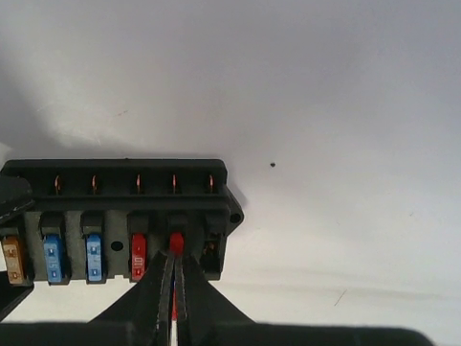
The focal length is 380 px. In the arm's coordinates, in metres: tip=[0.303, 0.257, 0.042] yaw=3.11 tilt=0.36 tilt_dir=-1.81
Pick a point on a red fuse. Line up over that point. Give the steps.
Red fuse: at (138, 240)
Spot straight below the gripper: (163, 216)
Error right in the image ≈ -0.011 m
Error up in the image ≈ 0.010 m (measured in the arm's xy plane; from this camera angle, the point appears below the landing spot)
Image right, in the arm's axes = (cos(yaw), sin(yaw)) = (cos(3.11), sin(3.11)) = (-1.000, 0.032)
Image up, in the arm's axes = (-sin(yaw), cos(yaw)) = (-0.032, -1.000)
Move = error right × image right + error up × image up = -0.011 × (-1.000, 0.032) + 0.010 × (-0.032, -1.000) = (0.011, -0.010) m
Goal = tip + move = (0.303, 0.257) + (0.011, -0.010) = (0.314, 0.247) m
Length of the move = √(0.011² + (-0.010)²) = 0.015 m
Already lined up (within 0.02 m)? 0.015 < 0.02, so yes
